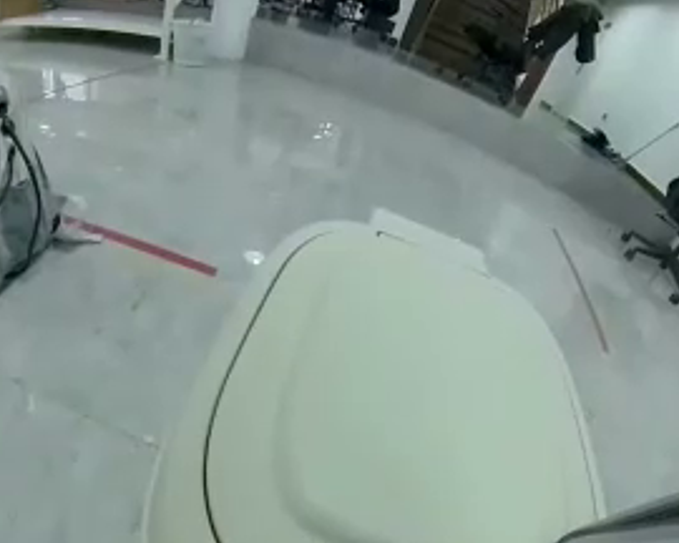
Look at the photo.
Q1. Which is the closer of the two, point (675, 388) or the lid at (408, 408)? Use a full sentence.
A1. Comparing point (675, 388) and the lid at (408, 408), the smaller distance from the camera belongs to the lid at (408, 408).

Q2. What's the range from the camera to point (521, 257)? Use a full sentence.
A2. Point (521, 257) lies at roughly 135.3 centimetres from the camera.

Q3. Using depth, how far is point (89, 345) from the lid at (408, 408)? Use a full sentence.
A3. Going straight from point (89, 345) to the lid at (408, 408) covers 60.5 centimetres.

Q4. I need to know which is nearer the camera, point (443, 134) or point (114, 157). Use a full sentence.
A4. Of point (443, 134) and point (114, 157), the lower depth value goes to point (114, 157).

